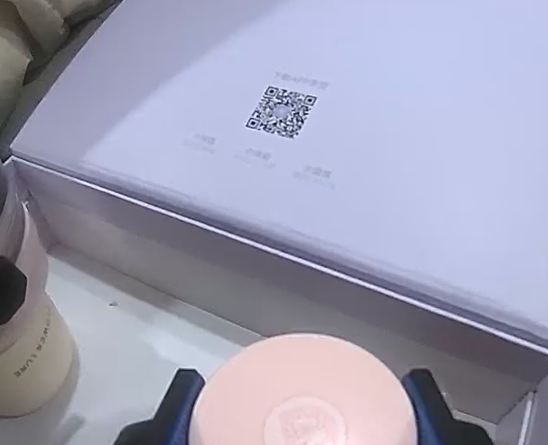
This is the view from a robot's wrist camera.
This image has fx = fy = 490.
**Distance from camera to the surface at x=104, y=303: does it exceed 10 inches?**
No.

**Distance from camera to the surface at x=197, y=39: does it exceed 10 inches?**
No.

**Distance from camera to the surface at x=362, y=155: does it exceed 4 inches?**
Yes.

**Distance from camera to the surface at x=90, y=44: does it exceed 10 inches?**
No.

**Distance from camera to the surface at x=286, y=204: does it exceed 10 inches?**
No.

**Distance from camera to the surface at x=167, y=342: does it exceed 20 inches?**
No.

